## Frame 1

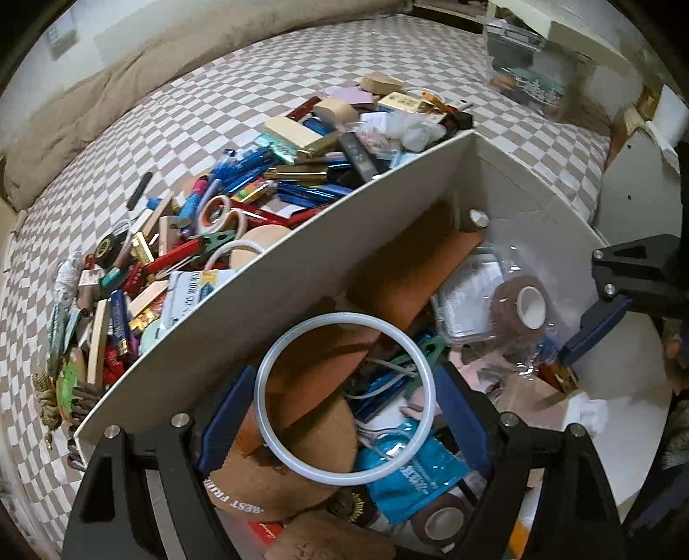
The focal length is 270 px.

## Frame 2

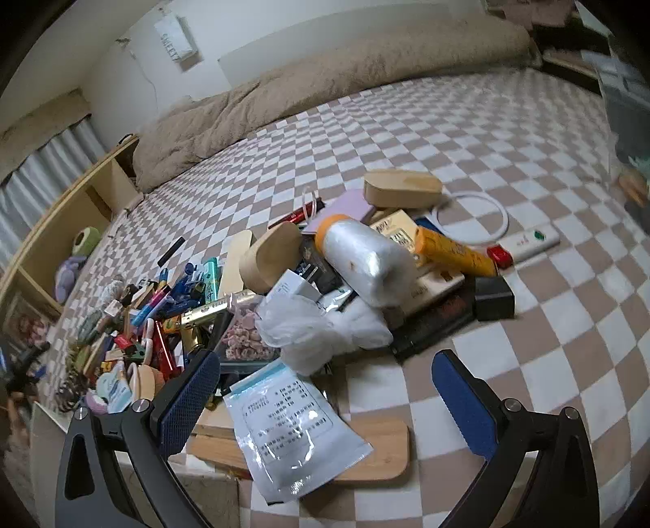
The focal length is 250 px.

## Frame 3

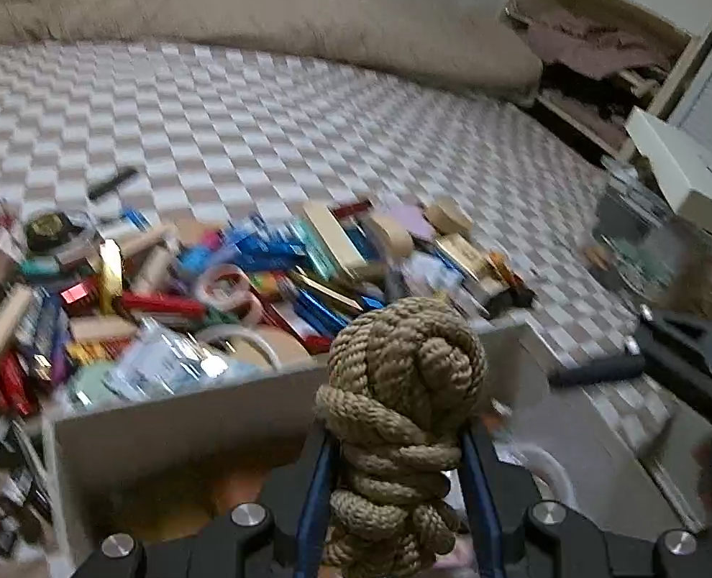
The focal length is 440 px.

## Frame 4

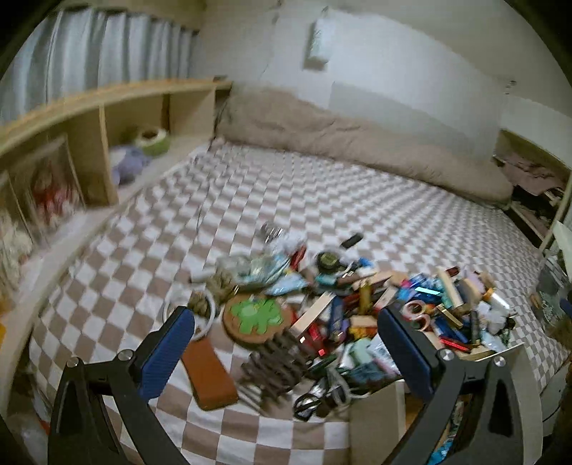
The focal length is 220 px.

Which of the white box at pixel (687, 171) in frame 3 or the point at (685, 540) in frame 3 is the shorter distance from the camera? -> the point at (685, 540) in frame 3
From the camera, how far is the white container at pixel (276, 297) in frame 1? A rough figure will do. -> 13cm
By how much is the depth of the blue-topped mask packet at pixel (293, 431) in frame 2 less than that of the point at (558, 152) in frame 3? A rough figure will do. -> 112cm
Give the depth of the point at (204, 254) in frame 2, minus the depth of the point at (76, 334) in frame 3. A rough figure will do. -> 9cm
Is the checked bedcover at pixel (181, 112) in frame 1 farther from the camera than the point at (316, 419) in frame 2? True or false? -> true
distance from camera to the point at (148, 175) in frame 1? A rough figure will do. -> 32cm
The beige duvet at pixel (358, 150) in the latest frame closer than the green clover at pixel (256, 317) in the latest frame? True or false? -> false
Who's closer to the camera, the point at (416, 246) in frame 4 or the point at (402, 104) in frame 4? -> the point at (416, 246) in frame 4
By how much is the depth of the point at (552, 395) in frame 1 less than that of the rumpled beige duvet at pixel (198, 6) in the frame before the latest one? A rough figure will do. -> 73cm
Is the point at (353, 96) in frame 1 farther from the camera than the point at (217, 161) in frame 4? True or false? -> false
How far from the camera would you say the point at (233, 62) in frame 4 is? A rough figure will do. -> 93cm
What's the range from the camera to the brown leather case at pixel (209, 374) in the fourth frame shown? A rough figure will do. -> 22cm
